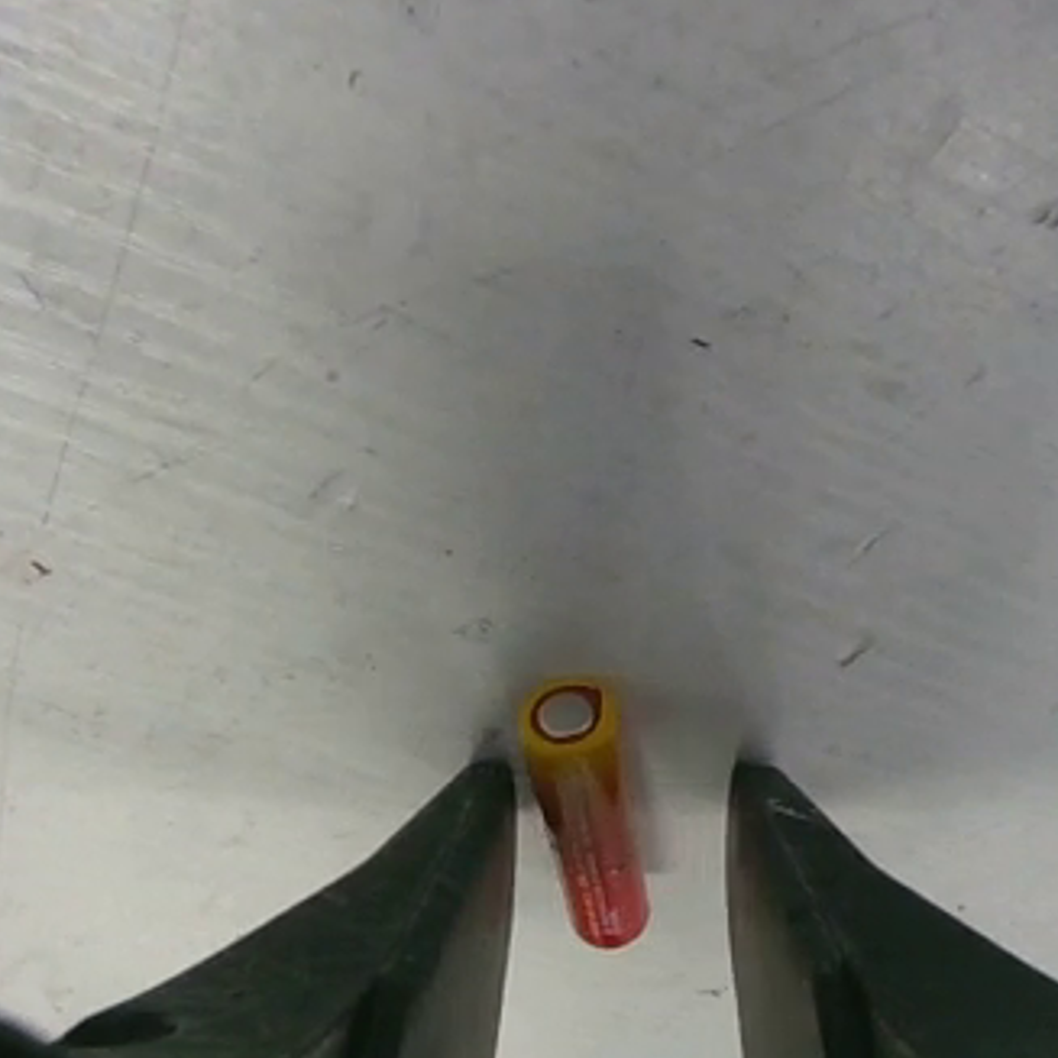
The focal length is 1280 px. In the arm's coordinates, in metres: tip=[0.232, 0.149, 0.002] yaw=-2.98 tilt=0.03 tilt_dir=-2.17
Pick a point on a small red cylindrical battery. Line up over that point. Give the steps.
Small red cylindrical battery: pixel (571, 716)
Where the gripper would land: (615, 783)
Offset right in the image ≈ -0.005 m
Offset up in the image ≈ 0.016 m
Image right, in the arm's axes = (cos(yaw), sin(yaw)) = (cos(-2.98), sin(-2.98)) = (-0.987, -0.161)
Image up, in the arm's axes = (-sin(yaw), cos(yaw)) = (0.161, -0.987)
Move = offset right × image right + offset up × image up = -0.005 × (-0.987, -0.161) + 0.016 × (0.161, -0.987) = (0.008, -0.015) m
Goal = tip + move = (0.232, 0.149) + (0.008, -0.015) = (0.240, 0.134) m
Distance to move = √(0.008² + (-0.015)²) = 0.017 m
Already lined up (within 0.02 m)? 0.017 < 0.02, so yes
